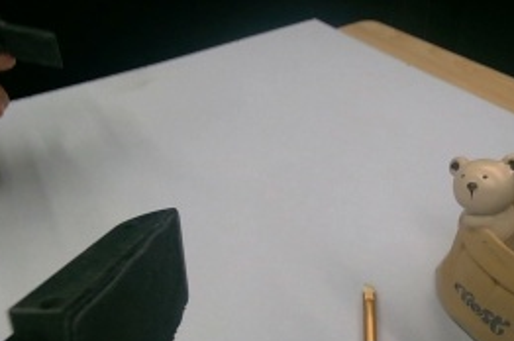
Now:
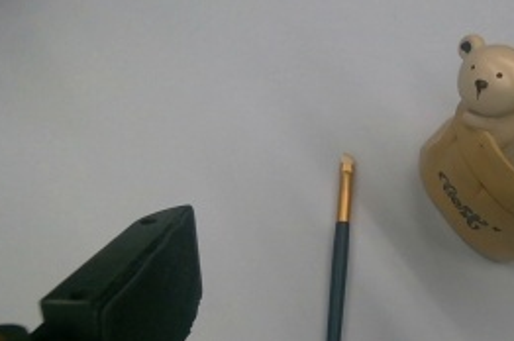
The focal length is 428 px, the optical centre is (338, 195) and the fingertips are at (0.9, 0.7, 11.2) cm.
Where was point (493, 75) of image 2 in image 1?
[480, 178]
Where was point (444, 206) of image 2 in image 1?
[466, 320]
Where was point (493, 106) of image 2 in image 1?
[486, 203]
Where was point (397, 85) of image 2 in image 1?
[404, 226]
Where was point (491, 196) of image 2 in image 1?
[506, 290]
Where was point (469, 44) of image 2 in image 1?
[457, 163]
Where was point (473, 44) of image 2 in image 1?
[460, 163]
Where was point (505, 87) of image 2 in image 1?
[491, 186]
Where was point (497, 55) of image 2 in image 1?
[480, 165]
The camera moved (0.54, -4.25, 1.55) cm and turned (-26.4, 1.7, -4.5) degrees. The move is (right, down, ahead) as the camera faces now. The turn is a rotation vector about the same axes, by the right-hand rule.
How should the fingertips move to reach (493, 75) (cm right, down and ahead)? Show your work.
Match in image 1: (480, 178)
Lens distortion: small
With the camera's turn undone = (480, 178) rotated by (26.4, -1.7, 4.5) degrees = (493, -24)
Parallax in y = -24 - 75 = -99 px
Pixels from centre = -24 - 195 = -219 px
Depth = (focal length × move down - pixels from centre × move ahead) / parallax = (428 × (-4.25) - (-219) × 1.55) / (-99) = (-1819 - (-339.45)) / (-99) = -1479.55 / (-99) = 14.9 cm
Right of the camera = (x - centre x) × depth / focal length = (493 - 338) × 14.9 / 428 = 5.4 cm
Down from the camera = (y - centre y) × depth / focal length = (75 - 195) × 14.9 / 428 = -4.2 cm
Offset = (right, down, depth) - fingertips = (5.4, -4.2, 14.9) - (0.9, 0.7, 11.2) = (4.5, -4.9, 3.7) cm
Between the fingers? no
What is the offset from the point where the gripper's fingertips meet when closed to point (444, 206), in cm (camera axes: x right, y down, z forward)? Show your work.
Match in image 1: (466, 320)
Lens distortion: small
With the camera's turn undone = (466, 320) rotated by (26.4, -1.7, 4.5) degrees = (446, 127)
Parallax in y = 127 - 206 = -79 px
Pixels from centre = 127 - 195 = -68 px
Depth = (focal length × move down - pixels from centre × move ahead) / parallax = (428 × (-4.25) - (-68) × 1.55) / (-79) = (-1819 - (-105.4)) / (-79) = -1713.6 / (-79) = 21.7 cm
Right of the camera = (x - centre x) × depth / focal length = (444 - 338) × 21.7 / 428 = 5.4 cm
Down from the camera = (y - centre y) × depth / focal length = (206 - 195) × 21.7 / 428 = 0.6 cm
Offset = (right, down, depth) - fingertips = (5.4, 0.6, 21.7) - (0.9, 0.7, 11.2) = (4.5, -0.1, 10.5) cm
Between the fingers? no
